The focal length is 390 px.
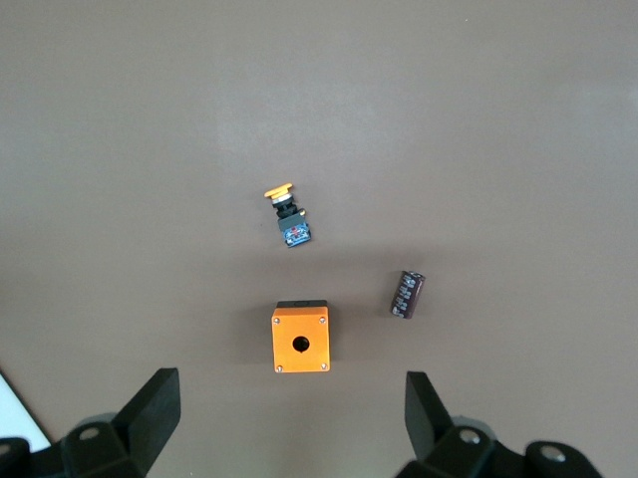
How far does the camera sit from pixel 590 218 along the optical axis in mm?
530

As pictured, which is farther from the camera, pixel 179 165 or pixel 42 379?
pixel 42 379

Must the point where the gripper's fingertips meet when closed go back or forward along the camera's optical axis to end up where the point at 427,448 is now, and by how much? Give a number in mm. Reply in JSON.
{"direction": "back", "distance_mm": 46}

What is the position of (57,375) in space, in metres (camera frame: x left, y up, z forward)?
(0.394, -0.202, 0.569)

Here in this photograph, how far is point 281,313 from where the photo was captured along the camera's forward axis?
0.505 metres

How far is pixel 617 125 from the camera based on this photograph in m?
0.510

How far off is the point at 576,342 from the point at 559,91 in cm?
35.6

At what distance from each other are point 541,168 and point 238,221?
1.375ft

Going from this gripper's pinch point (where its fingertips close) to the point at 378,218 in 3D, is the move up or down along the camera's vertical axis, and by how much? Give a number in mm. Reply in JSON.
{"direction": "up", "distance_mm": 90}

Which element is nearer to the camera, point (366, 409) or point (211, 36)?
point (211, 36)

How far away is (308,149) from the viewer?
51.6 cm

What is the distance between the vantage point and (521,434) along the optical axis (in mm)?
584

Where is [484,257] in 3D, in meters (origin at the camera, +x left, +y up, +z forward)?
(-0.229, -0.024, 0.539)

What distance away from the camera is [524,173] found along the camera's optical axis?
1.708 ft

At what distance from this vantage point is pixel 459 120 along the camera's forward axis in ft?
1.672

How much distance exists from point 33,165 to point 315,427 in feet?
1.796

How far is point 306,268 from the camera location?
1.778 ft

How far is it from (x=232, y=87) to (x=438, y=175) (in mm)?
297

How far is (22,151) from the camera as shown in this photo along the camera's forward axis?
517 millimetres

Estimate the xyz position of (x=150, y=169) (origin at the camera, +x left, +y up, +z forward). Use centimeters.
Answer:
(23.2, 9.6, 52.0)

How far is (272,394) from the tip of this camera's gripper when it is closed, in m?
0.448

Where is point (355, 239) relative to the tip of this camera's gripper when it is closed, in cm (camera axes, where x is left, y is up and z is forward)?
(-5.8, 6.1, 37.2)

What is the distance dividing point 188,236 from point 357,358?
0.975 feet

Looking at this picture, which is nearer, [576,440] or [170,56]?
[170,56]

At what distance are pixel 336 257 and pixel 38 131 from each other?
43.6cm
